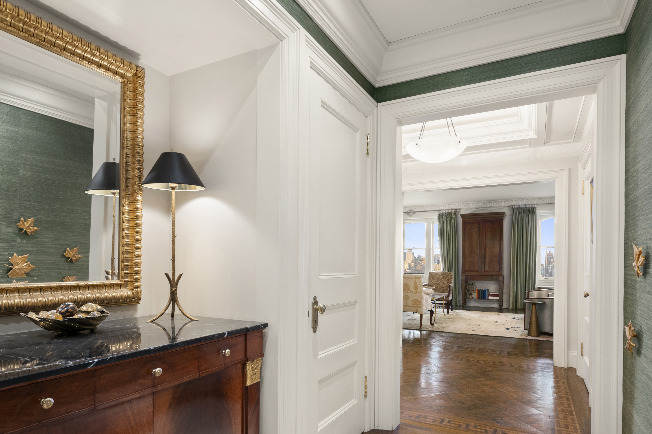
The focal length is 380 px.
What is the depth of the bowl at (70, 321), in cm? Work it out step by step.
Endpoints: (20, 314), (108, 313)
Actual size ≈ 35.4 cm
Size in the image = sqrt((108 - 20)^2 + (314 - 313)^2) = 88 px
Distance from the camera = focal length * actual size / size in the image = 380 * 35.4 / 88 = 152.9 cm
